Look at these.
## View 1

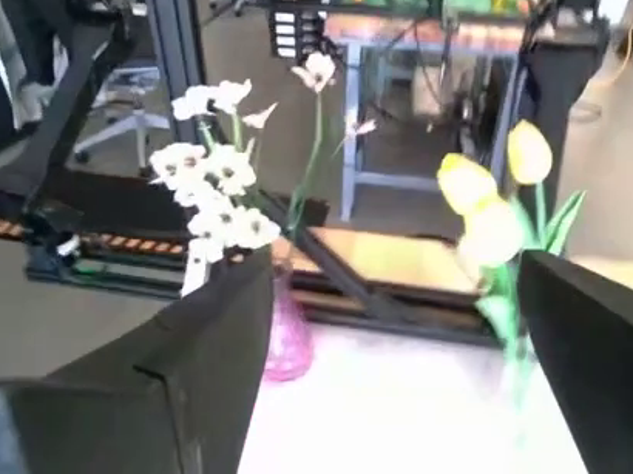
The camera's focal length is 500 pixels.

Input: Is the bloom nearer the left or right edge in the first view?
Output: right
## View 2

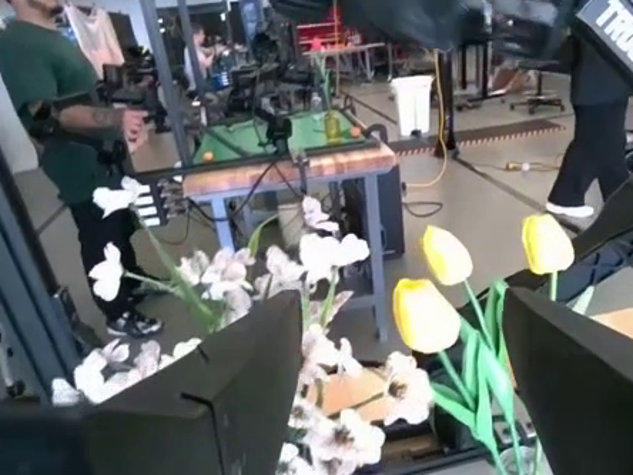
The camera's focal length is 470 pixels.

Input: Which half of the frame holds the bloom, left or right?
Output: right
